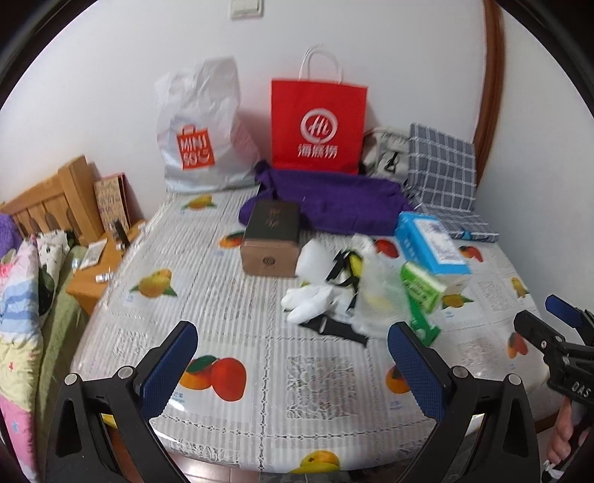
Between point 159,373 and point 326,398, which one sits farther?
point 326,398

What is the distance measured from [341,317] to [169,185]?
0.53 meters

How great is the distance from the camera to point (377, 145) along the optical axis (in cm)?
52.4

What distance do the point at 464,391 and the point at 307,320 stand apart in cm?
21.7

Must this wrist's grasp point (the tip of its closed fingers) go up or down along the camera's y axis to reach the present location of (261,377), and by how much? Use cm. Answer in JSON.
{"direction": "down", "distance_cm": 10.0}

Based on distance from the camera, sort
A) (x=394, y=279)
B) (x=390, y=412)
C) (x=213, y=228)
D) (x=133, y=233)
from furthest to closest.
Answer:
(x=133, y=233)
(x=213, y=228)
(x=394, y=279)
(x=390, y=412)

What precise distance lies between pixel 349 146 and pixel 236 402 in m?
0.57

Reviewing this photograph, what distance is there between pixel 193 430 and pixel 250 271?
234 mm

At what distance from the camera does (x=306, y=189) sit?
0.52m

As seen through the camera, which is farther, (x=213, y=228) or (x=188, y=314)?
(x=213, y=228)

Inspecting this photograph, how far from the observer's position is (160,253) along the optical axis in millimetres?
368

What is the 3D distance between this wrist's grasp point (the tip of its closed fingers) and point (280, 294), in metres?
0.19

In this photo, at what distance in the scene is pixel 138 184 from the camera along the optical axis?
0.66 meters

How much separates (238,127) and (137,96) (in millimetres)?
426

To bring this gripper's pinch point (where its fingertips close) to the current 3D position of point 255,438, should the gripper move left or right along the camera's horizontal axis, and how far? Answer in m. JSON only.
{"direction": "left", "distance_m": 0.038}

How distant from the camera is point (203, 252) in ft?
1.23

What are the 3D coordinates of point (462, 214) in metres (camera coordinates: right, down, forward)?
(0.483, -0.125, 0.512)

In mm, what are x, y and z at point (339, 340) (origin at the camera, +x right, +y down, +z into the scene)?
(58, 102, 270)

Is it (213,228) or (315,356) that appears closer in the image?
(315,356)

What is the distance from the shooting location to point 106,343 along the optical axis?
22.8 cm

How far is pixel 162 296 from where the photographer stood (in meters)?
0.30

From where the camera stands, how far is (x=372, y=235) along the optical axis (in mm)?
425

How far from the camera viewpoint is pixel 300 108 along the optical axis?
449 millimetres

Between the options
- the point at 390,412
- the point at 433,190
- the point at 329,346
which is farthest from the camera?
the point at 433,190

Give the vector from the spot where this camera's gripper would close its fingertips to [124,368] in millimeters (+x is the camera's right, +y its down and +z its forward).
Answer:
(-64, 7, -69)

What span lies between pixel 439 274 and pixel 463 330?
0.348 feet

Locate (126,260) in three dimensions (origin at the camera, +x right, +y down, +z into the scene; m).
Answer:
(-0.316, 0.004, 0.348)
